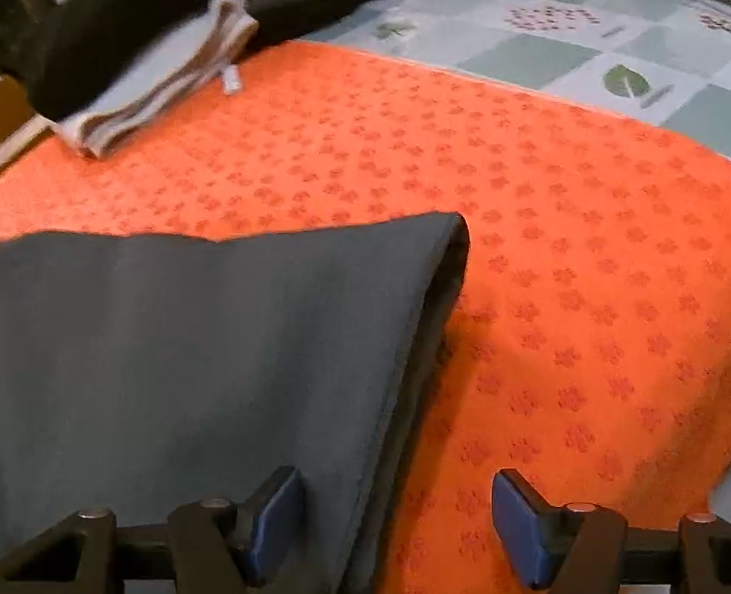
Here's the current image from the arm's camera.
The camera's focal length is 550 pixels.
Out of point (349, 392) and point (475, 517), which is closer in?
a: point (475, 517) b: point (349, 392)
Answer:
b
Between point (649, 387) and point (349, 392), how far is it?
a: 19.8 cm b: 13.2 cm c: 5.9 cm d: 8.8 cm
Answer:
b
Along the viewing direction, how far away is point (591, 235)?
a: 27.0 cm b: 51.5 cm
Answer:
a
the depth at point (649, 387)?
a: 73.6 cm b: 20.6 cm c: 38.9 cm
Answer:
b
